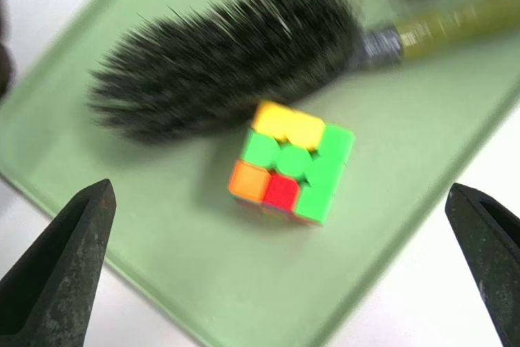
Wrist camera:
If the puzzle cube at x=295, y=149 is handed over to where the green handle sits, which way does it travel in the image, right or left?
Answer: right
Which way, left or right, should the green handle be pushed, as seen from the camera, to bring it to the middle of the picture?
Answer: left
If you convert top-origin pixel y to y-up coordinates using y' = height - y, which has the larger y', the puzzle cube at x=295, y=149 or the green handle?
Answer: the green handle
